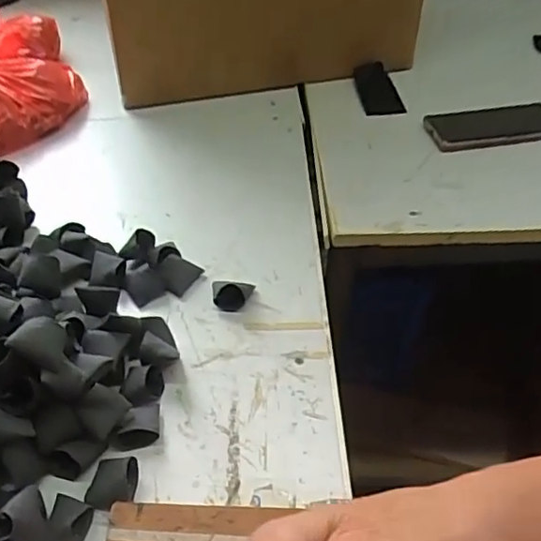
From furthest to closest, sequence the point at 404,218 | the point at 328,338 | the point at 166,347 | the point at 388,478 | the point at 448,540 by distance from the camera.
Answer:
the point at 388,478 → the point at 404,218 → the point at 328,338 → the point at 166,347 → the point at 448,540

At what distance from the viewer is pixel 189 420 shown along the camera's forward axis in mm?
493

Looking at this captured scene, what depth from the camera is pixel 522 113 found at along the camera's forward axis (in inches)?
33.73

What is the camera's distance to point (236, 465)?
0.464m

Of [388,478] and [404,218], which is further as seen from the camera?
[388,478]

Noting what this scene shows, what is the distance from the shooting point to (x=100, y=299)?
0.573 m

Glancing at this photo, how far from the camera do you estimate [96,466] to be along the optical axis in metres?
0.453

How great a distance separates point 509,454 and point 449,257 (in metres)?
0.573

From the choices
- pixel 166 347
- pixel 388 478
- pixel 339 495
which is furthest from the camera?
pixel 388 478

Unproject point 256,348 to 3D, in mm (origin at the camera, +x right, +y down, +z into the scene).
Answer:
(-14, 75, 560)

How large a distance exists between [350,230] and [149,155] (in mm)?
382

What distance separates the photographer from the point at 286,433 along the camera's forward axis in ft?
1.608

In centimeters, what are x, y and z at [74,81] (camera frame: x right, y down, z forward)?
(-30.1, -28.5, 91.0)

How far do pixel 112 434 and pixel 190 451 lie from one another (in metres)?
0.066

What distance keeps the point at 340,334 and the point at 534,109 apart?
45.6 cm

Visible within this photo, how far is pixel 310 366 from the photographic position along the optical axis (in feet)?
1.786

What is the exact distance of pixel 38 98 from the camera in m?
0.857

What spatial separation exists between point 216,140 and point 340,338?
427mm

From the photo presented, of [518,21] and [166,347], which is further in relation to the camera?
[518,21]

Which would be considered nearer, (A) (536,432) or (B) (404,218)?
(B) (404,218)

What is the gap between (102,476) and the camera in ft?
1.452

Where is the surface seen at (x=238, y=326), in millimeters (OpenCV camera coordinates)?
(-33, 57, 583)

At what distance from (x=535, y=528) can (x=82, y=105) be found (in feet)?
2.852
